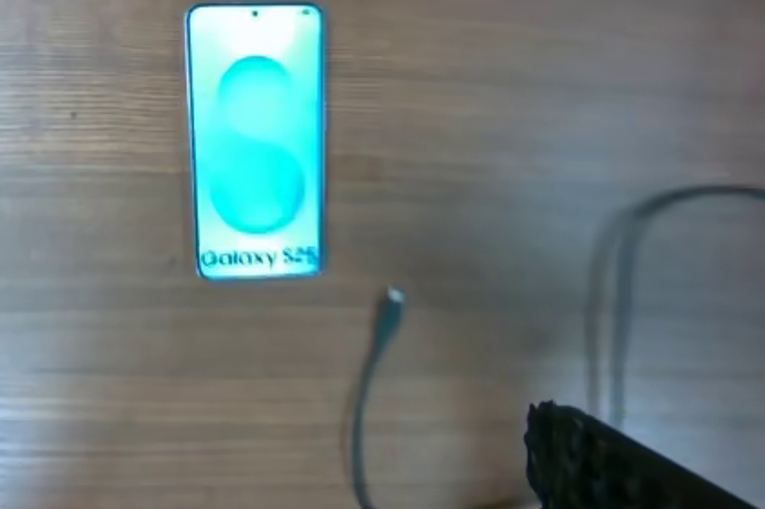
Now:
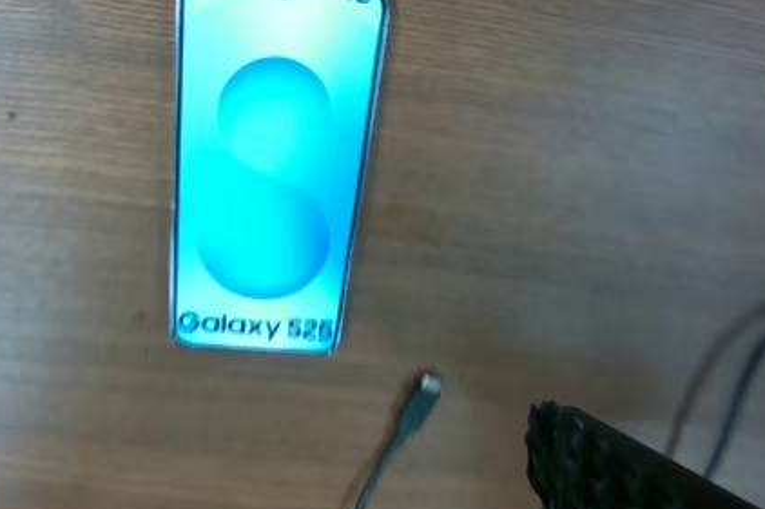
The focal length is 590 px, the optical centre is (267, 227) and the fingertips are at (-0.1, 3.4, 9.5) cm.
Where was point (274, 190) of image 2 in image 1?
[262, 151]
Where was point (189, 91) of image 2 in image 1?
[197, 86]
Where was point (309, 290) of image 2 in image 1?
[295, 224]
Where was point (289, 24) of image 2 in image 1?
[259, 33]
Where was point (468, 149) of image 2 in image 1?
[392, 109]
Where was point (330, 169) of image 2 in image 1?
[299, 131]
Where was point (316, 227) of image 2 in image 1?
[295, 175]
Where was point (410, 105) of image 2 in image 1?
[347, 82]
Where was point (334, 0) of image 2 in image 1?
[288, 15]
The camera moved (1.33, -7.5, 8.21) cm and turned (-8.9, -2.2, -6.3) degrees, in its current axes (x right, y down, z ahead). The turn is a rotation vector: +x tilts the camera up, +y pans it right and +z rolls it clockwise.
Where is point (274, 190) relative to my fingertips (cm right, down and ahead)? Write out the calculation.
Same point in image 1: (262, 151)
Lens distortion: small
With the camera's turn undone = (262, 151) rotated by (8.9, 2.2, 6.3) degrees = (299, 56)
Disparity in y = 56 − 190 = -134 px
Pixels from centre = 56 − 227 = -171 px
Depth = (focal length × move down − pixels from centre × move ahead) / disparity = (590 × (-7.5) − (-171) × 8.21) / (-134) = (-4425 − (-1403.91)) / (-134) = -3021.09 / (-134) = 22.5 cm
Right of the camera = (x − centre x) × depth / focal length = (274 − 267) × 22.5 / 590 = 0.3 cm
Down from the camera = (y − centre y) × depth / focal length = (190 − 227) × 22.5 / 590 = -1.4 cm
From the fingertips = (right, down, depth) − fingertips = (0.3, -1.4, 22.5) − (-0.1, 3.4, 9.5) = (0.4, -4.8, 13.0) cm
Would closing now pinch that exact spot? no
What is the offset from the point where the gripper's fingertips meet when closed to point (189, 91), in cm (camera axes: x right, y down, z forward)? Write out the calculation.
Same point in image 1: (197, 86)
Lens distortion: small
With the camera's turn undone = (197, 86) rotated by (8.9, 2.2, 6.3) degrees = (239, -21)
Disparity in y = -21 − 91 = -112 px
Pixels from centre = -21 − 227 = -248 px
Depth = (focal length × move down − pixels from centre × move ahead) / disparity = (590 × (-7.5) − (-248) × 8.21) / (-112) = (-4425 − (-2036.08)) / (-112) = -2388.92 / (-112) = 21.3 cm
Right of the camera = (x − centre x) × depth / focal length = (189 − 267) × 21.3 / 590 = -2.8 cm
Down from the camera = (y − centre y) × depth / focal length = (91 − 227) × 21.3 / 590 = -4.9 cm
From the fingertips = (right, down, depth) − fingertips = (-2.8, -4.9, 21.3) − (-0.1, 3.4, 9.5) = (-2.7, -8.3, 11.8) cm
Would closing now pinch that exact spot? no
